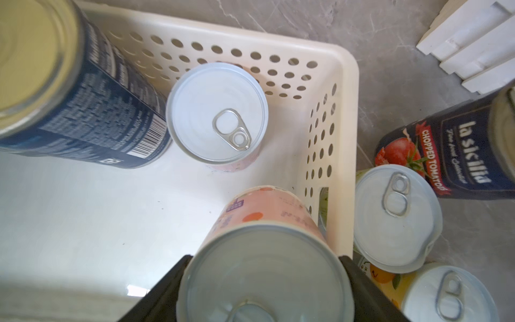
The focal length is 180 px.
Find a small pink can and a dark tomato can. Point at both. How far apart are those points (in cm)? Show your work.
Small pink can: at (217, 111), depth ≈ 13.8 cm
Dark tomato can: at (446, 155), depth ≈ 13.0 cm
Gap across the image ≈ 16.9 cm
Depth gap = 13.8 - 13.0 = 0.8 cm
Total distance = √(gap across the image² + depth gap²) = √(16.9² + 0.8²) = 16.9 cm
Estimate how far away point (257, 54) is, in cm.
14.4
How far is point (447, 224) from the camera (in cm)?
20.3
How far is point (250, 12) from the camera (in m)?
0.22
